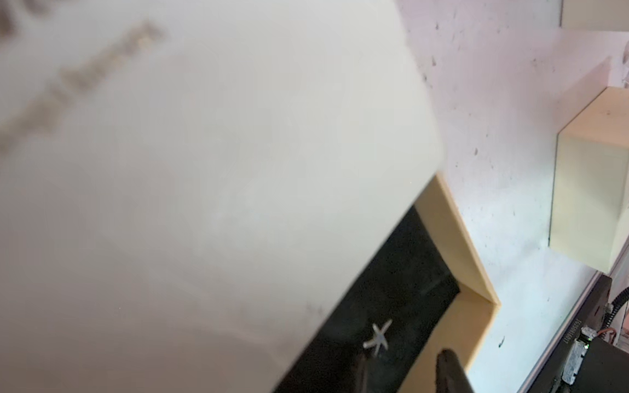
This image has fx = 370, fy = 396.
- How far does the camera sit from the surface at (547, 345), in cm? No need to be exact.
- 28 cm
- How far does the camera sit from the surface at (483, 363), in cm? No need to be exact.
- 20 cm
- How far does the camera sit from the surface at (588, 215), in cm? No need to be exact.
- 18 cm
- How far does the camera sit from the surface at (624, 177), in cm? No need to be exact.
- 16 cm
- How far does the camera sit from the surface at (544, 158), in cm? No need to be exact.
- 18 cm
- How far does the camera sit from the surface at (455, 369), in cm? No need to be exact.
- 8 cm
